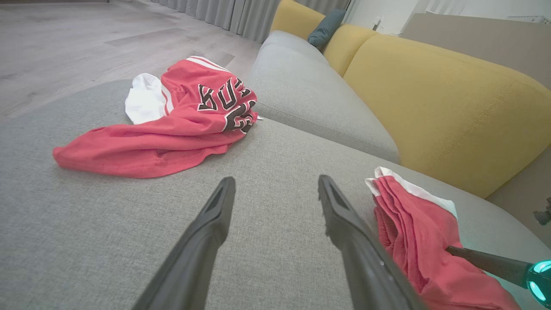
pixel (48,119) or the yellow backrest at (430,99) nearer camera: pixel (48,119)
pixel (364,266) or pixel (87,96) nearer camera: pixel (364,266)
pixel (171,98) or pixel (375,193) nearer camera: pixel (375,193)
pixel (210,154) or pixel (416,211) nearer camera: pixel (416,211)
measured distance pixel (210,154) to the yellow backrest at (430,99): 78 cm
